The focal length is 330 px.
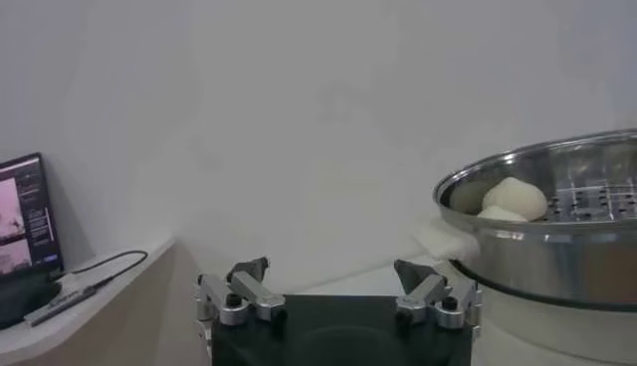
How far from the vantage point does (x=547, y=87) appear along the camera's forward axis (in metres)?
0.644

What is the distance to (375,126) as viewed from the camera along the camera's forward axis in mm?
676

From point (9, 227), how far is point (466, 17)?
100.7cm

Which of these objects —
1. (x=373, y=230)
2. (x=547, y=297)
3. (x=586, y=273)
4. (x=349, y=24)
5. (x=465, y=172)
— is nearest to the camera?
(x=586, y=273)

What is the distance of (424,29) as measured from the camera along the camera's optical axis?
64.2 centimetres

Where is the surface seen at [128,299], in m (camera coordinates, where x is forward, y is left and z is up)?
(0.738, 0.435, -0.263)

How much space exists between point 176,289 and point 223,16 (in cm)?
59.2

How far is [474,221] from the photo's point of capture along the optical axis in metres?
0.315

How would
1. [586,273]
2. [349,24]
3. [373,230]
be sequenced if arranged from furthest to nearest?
[373,230], [349,24], [586,273]

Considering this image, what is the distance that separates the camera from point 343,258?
719mm

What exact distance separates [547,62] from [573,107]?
10.6 centimetres

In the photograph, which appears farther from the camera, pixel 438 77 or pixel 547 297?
pixel 438 77

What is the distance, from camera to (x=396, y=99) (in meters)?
0.666

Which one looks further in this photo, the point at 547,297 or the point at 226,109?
the point at 226,109

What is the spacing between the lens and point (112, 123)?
67.7cm

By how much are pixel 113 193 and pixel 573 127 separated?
0.965 metres

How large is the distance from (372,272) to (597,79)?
58.7 cm

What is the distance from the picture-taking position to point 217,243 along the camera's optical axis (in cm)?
71.6

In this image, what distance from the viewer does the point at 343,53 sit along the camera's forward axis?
2.145ft

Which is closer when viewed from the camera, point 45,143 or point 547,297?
point 547,297

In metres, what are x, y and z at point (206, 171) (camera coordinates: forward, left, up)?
(0.692, 0.240, 0.027)

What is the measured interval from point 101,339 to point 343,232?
623mm

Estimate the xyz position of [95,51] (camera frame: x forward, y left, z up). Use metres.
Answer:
(0.656, 0.456, 0.269)
